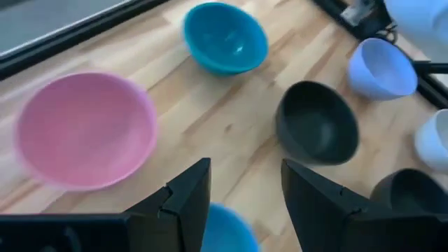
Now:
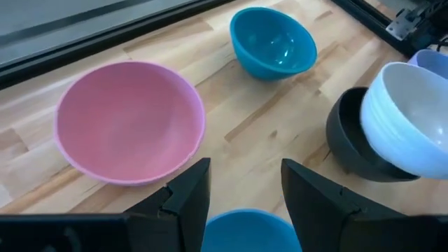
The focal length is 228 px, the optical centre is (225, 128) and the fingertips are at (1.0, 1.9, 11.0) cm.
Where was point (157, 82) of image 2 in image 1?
[113, 90]
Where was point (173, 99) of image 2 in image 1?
[129, 104]
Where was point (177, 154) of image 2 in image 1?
[134, 157]
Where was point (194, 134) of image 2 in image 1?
[148, 137]
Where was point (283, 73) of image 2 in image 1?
[235, 72]
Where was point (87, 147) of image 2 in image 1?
[48, 156]
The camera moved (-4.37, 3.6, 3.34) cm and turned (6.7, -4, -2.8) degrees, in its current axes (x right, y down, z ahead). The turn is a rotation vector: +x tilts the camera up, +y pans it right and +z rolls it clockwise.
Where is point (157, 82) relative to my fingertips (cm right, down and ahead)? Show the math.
In image 1: (113, 90)
Lens distortion: small
With the camera's turn undone = (113, 90) rotated by (-6.7, 4, 2.8) degrees = (135, 113)
Parallax in y = 113 - 82 = 31 px
Pixels from centre = 113 - 128 = -15 px
Depth = (focal length * move down - pixels from centre * move ahead) / parallax = (228 * 3.6 - (-15) * 3.34) / 31 = (820.8 - (-50.1)) / 31 = 870.9 / 31 = 28.1 cm
Right of the camera = (x - centre x) * depth / focal length = (157 - 225) * 28.1 / 228 = -8.4 cm
Down from the camera = (y - centre y) * depth / focal length = (82 - 128) * 28.1 / 228 = -5.7 cm
Offset = (right, down, depth) - fingertips = (-8.4, -5.7, 28.1) - (1.0, 1.9, 11.0) = (-9.4, -7.6, 17.1) cm
Between the fingers? no
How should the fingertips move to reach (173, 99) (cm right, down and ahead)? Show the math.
In image 1: (129, 104)
Lens distortion: small
With the camera's turn undone = (129, 104) rotated by (-6.7, 4, 2.8) degrees = (148, 127)
Parallax in y = 127 - 99 = 28 px
Pixels from centre = 127 - 128 = -1 px
Depth = (focal length * move down - pixels from centre * move ahead) / parallax = (228 * 3.6 - (-1) * 3.34) / 28 = (820.8 - (-3.34)) / 28 = 824.14 / 28 = 29.4 cm
Right of the camera = (x - centre x) * depth / focal length = (173 - 225) * 29.4 / 228 = -6.7 cm
Down from the camera = (y - centre y) * depth / focal length = (99 - 128) * 29.4 / 228 = -3.7 cm
Offset = (right, down, depth) - fingertips = (-6.7, -3.7, 29.4) - (1.0, 1.9, 11.0) = (-7.7, -5.6, 18.4) cm
Between the fingers? no
